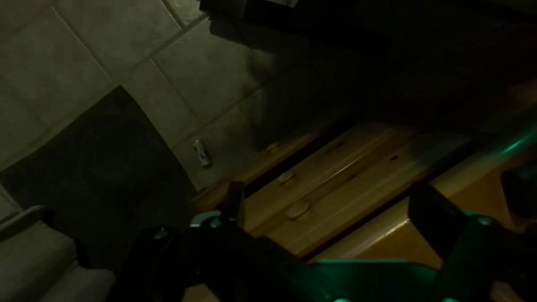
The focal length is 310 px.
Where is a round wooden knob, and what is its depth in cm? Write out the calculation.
Position in the image: (297, 210)
Edge pixels: (288, 216), (307, 202)
Size in the image = √((307 - 288)² + (216 - 202)²) = 24 px
Actual size ≈ 4.2 cm
Distance from the camera = focal length · actual size / size in the image = 310 · 4.2 / 24 = 54.2 cm
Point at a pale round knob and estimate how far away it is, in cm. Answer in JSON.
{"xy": [286, 176], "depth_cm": 72.4}
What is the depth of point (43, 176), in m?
1.13
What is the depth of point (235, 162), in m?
1.17
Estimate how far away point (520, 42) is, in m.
0.57
